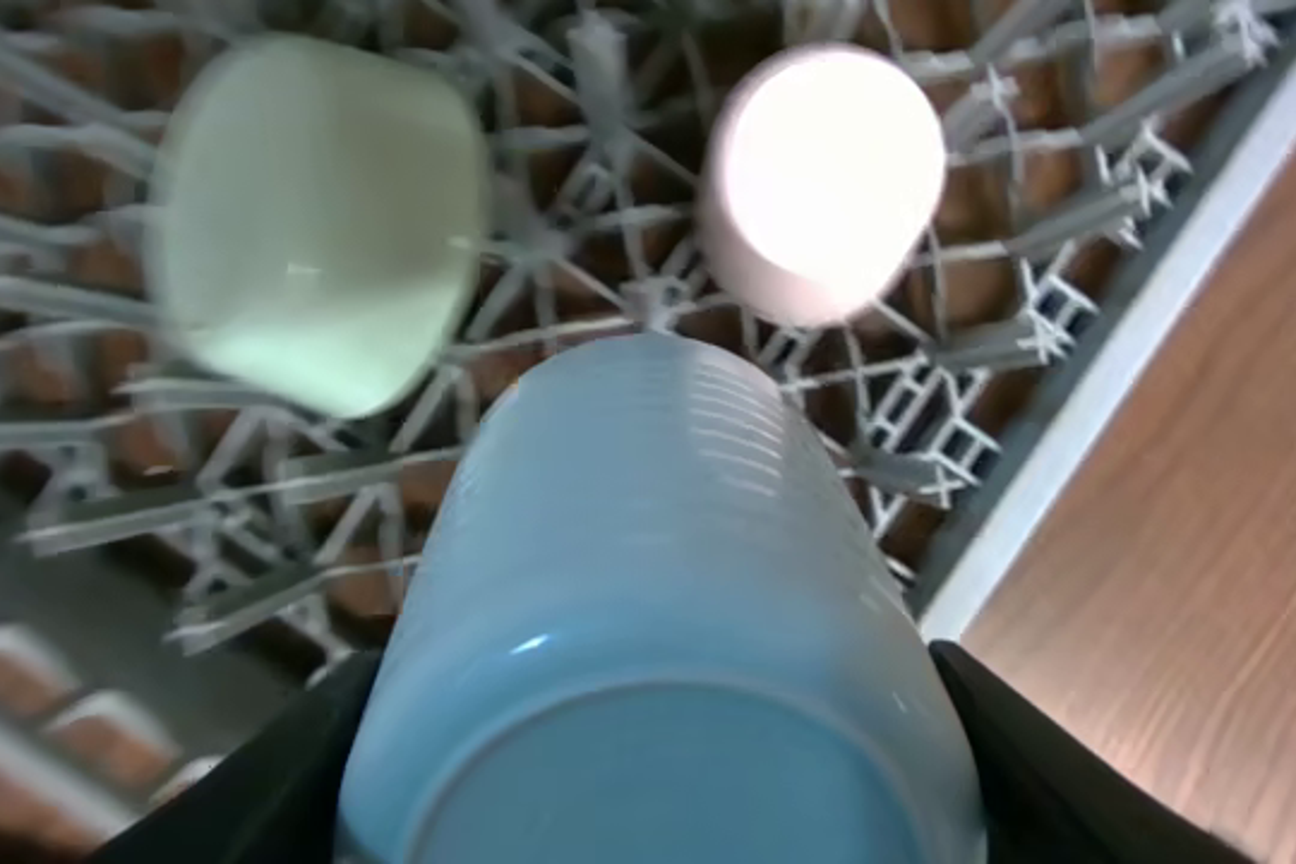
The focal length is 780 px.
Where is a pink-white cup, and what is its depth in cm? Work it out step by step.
Location: (824, 178)
Edge pixels: (754, 310), (881, 57)
Size in pixels = √((881 - 754)² + (310 - 57)²) = 283 px
Physical size ≈ 7.3 cm
Depth = focal length × physical size / size in pixels = 780 × 7.3 / 283 = 20.1 cm
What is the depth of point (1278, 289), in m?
0.32
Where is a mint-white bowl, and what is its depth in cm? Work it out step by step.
Location: (325, 217)
Edge pixels: (259, 390), (371, 53)
Size in pixels = √((371 - 259)² + (390 - 53)²) = 355 px
Physical size ≈ 10.0 cm
Depth = focal length × physical size / size in pixels = 780 × 10.0 / 355 = 22.0 cm
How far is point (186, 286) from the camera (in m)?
0.22
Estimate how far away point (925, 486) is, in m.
0.28
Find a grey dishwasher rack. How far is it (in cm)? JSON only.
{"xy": [1028, 342], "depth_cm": 29.2}
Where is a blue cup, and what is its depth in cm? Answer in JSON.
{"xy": [661, 598], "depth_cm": 6.8}
